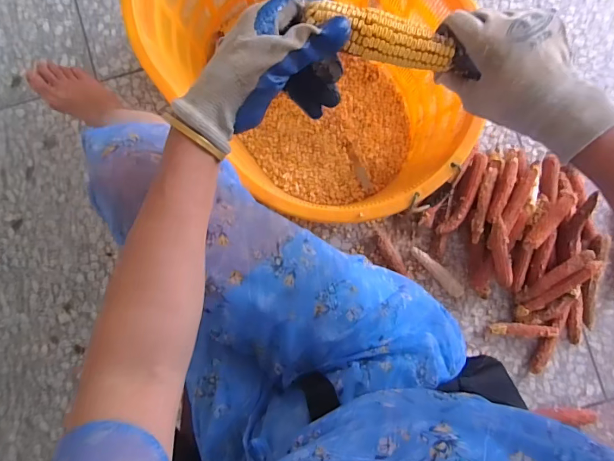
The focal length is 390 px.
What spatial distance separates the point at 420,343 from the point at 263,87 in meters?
0.32

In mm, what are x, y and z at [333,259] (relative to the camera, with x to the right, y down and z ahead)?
(30, 32, 434)

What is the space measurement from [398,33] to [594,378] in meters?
0.97

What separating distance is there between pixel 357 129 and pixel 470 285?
44.5 cm

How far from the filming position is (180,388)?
1.016 feet

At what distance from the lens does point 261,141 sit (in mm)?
855

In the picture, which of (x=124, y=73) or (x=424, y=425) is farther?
(x=124, y=73)

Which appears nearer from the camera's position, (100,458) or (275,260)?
(100,458)

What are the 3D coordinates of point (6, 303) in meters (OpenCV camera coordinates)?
(-0.721, 0.174, 0.938)

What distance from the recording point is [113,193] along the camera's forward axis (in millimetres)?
350

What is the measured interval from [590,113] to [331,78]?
7.98 inches

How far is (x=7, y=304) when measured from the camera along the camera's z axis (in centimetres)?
93.9

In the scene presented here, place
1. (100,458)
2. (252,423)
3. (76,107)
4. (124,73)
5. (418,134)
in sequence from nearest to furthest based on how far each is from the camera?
(100,458)
(252,423)
(76,107)
(418,134)
(124,73)

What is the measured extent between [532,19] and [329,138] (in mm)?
540

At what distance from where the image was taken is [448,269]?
36.40 inches

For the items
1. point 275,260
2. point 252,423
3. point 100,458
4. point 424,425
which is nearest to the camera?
point 100,458

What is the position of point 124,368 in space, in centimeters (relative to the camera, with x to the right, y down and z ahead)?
(-12.7, 9.6, 27.3)

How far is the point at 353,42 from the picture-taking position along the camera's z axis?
31.2cm

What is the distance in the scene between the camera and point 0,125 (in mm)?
951

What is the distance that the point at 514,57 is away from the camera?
29.5 centimetres

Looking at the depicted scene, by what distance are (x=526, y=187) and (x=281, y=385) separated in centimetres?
69.4

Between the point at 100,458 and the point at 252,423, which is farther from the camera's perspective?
the point at 252,423

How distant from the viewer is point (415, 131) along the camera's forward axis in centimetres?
85.8
